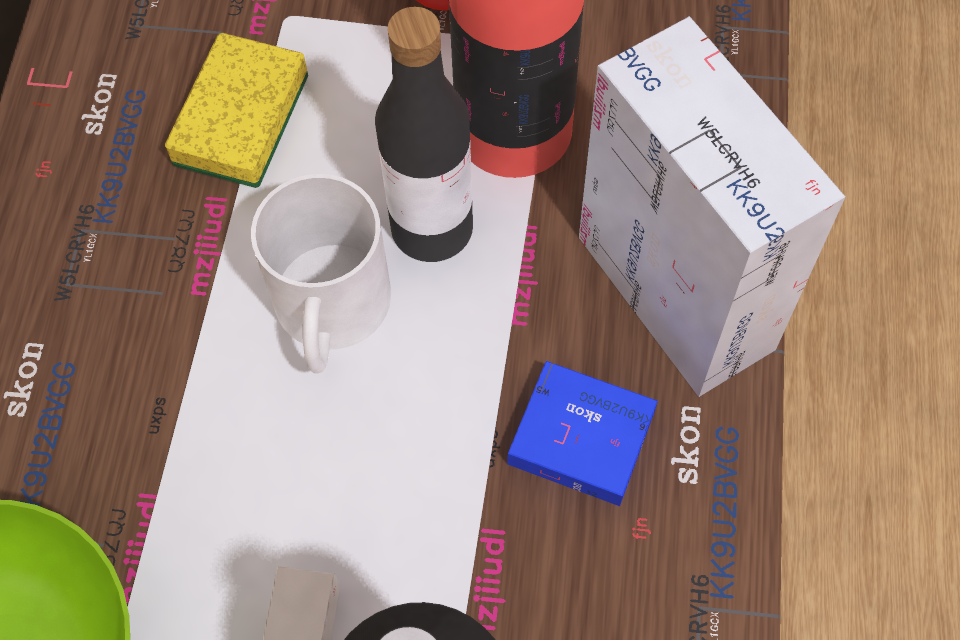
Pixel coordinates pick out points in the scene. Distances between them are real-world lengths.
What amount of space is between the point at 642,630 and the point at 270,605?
235 mm

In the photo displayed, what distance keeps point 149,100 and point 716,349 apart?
0.480 m

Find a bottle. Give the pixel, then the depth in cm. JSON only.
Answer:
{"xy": [424, 144], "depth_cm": 83.5}

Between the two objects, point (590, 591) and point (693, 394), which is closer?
point (590, 591)

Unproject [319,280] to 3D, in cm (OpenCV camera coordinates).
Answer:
(-11.4, -2.8, 95.8)

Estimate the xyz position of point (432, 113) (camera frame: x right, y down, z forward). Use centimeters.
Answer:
(-2.9, -12.6, 82.0)

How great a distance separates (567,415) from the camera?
89.4cm

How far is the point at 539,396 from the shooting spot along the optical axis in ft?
2.953

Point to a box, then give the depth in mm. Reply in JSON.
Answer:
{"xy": [582, 433], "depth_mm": 889}

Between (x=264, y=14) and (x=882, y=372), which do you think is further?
(x=882, y=372)

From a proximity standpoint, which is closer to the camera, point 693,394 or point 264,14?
point 693,394

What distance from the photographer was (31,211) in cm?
99.3

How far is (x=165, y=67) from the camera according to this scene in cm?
104.6

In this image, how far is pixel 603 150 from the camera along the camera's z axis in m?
0.848

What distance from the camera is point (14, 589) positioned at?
86.2cm

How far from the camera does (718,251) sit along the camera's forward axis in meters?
0.770

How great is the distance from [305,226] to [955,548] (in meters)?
0.962

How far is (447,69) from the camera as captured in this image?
3.410 ft

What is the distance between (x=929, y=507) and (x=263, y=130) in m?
0.967
